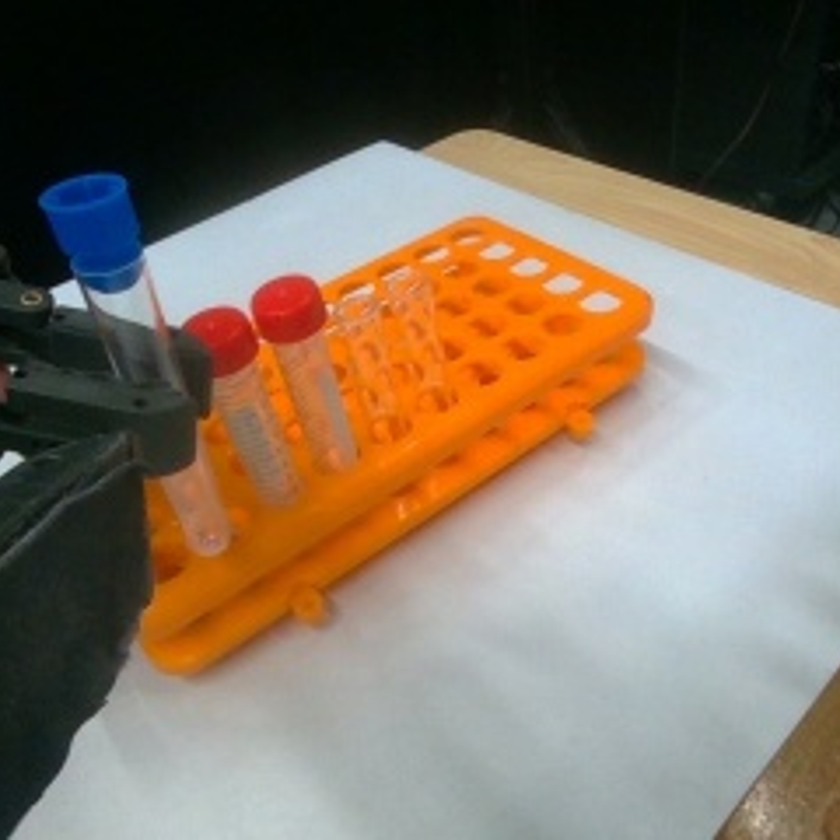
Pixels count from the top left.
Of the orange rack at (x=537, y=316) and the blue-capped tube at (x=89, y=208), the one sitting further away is the orange rack.
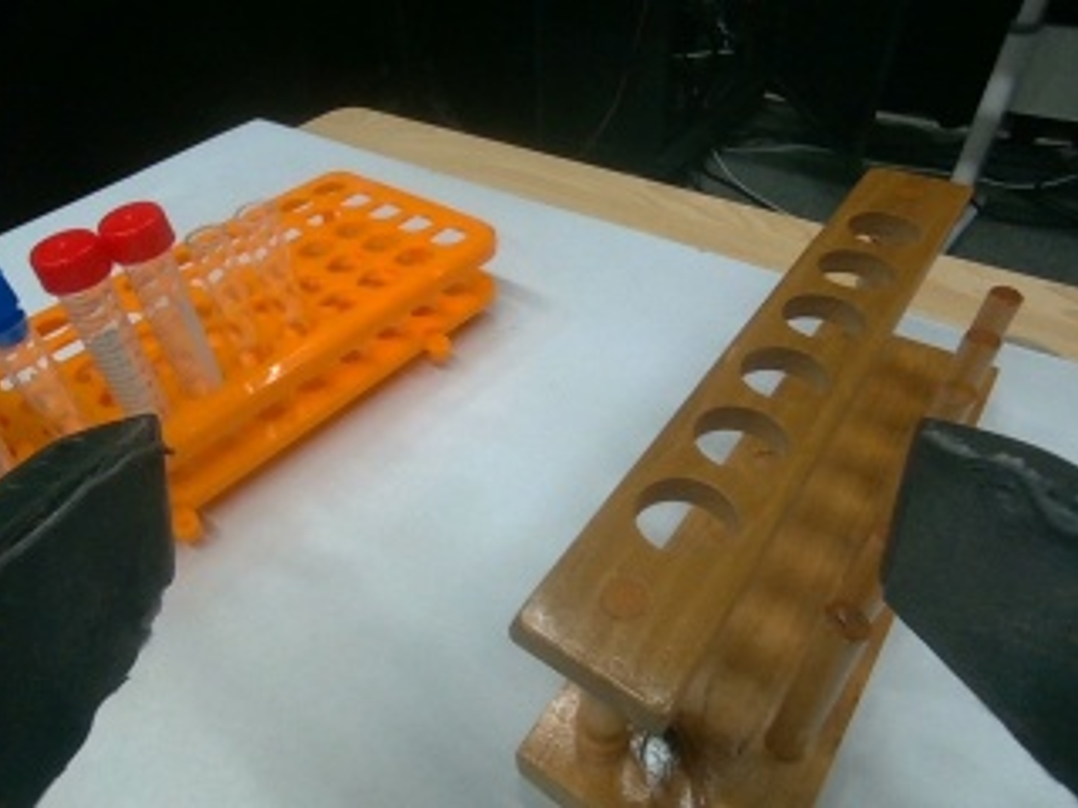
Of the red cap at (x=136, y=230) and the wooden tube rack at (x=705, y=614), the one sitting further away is the red cap.
